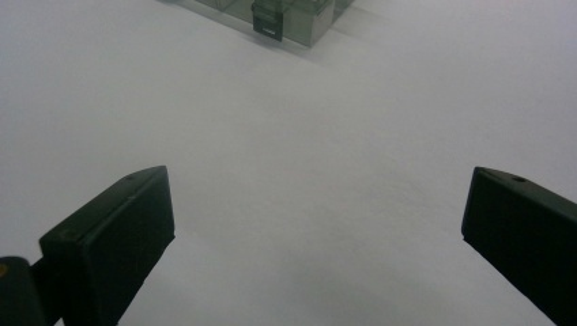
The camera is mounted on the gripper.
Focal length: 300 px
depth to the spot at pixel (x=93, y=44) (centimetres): 25
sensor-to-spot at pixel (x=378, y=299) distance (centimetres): 15
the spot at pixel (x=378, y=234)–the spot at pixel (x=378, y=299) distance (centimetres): 3
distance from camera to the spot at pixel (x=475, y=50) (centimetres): 25
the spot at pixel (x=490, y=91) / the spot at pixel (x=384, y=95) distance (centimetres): 8
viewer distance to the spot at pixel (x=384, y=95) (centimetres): 22
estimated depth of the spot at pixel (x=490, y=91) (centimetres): 23
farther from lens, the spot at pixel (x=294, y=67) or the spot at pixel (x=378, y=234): spot at pixel (x=294, y=67)
